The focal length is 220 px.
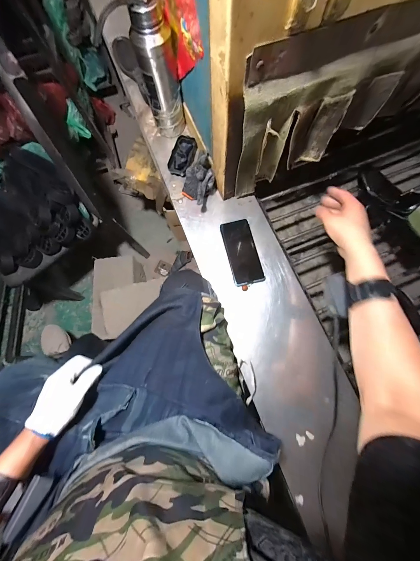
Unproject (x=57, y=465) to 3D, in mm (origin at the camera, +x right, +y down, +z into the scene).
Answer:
(-261, 316, 376)

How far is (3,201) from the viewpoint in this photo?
2.656ft

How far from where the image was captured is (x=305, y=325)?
500mm

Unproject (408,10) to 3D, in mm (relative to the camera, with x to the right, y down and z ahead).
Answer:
(271, -369, 301)

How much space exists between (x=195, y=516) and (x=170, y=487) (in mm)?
42

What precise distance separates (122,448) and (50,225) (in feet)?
2.406

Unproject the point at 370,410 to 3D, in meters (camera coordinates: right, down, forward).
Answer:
(0.218, 0.176, 0.299)

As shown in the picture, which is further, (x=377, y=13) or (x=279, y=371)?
(x=279, y=371)

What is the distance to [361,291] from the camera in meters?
0.349

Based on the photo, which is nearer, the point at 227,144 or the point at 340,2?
the point at 340,2

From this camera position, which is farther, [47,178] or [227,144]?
[47,178]

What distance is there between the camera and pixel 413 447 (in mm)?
214

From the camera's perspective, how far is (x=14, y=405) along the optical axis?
45.3 centimetres

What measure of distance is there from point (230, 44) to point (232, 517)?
513mm

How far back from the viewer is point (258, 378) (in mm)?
476

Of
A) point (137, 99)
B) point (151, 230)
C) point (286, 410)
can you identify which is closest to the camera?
point (286, 410)

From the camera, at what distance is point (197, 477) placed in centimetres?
30.7

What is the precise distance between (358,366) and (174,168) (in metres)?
0.593

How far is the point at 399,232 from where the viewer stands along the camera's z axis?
682 millimetres

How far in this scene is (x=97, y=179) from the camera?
1.195 m

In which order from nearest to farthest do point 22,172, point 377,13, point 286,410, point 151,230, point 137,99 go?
point 377,13
point 286,410
point 137,99
point 22,172
point 151,230

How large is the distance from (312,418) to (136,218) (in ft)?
4.060

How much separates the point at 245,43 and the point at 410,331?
1.413 feet
